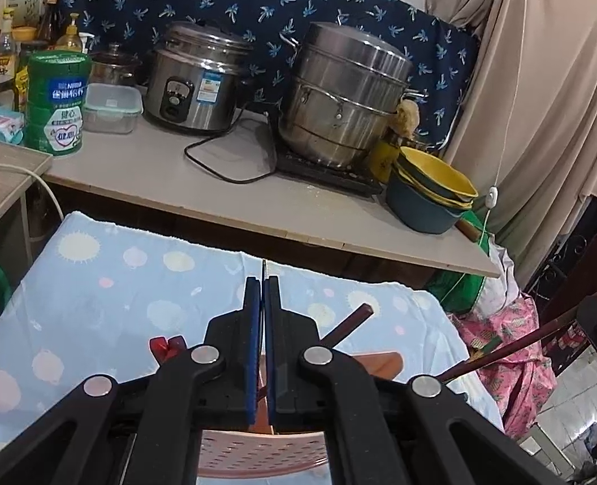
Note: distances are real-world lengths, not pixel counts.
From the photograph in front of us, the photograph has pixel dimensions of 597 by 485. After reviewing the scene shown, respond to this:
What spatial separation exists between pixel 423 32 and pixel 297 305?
3.231 ft

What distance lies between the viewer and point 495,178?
1.157 meters

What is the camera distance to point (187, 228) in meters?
0.597

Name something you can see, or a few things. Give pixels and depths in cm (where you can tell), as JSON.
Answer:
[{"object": "pink perforated utensil holder", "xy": [261, 450], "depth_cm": 22.3}, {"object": "rice cooker", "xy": [199, 83], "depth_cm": 70.4}, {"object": "steel steamer pot", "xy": [346, 94], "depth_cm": 69.6}, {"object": "green tin", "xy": [57, 100], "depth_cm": 45.2}, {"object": "brown chopstick", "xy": [351, 320]}, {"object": "blue dotted tablecloth", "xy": [126, 281], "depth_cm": 40.6}]

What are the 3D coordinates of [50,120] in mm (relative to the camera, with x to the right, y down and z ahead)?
(-432, -203, 467)

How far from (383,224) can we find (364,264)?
11.5cm

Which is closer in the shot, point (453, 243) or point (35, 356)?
point (35, 356)

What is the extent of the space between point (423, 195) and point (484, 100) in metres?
0.538

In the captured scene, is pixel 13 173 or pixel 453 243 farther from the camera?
pixel 453 243

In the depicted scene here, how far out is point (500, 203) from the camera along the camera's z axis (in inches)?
48.36

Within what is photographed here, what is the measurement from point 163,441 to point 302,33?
1.086 m

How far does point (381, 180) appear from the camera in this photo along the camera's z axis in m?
0.960

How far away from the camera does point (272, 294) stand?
11.7 cm

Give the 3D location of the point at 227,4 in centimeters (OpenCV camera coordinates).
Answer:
(-19.4, -68.7, 82.4)

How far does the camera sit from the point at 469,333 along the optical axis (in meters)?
0.908

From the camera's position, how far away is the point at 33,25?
0.643 m

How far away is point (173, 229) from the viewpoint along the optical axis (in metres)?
0.592

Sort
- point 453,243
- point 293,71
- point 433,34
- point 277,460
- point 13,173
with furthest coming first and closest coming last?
point 433,34
point 453,243
point 293,71
point 13,173
point 277,460
